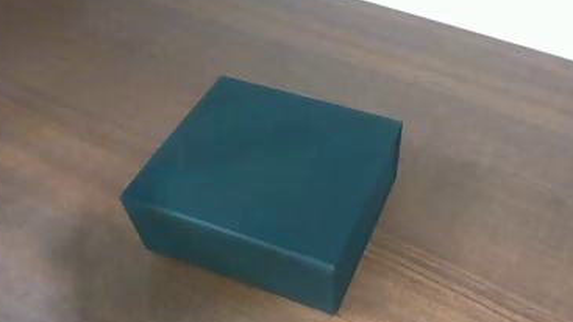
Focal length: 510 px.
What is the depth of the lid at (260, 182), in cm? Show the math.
Real size ≈ 19.4 cm
Endpoints: (227, 276), (291, 95)
Apparent size = √((291 − 227)² + (276 − 95)²) = 192 px
Depth = focal length × real size / apparent size = 510 × 19.4 / 192 = 51.5 cm
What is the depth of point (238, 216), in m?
0.43
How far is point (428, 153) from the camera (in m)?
0.59
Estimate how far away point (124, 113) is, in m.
0.63
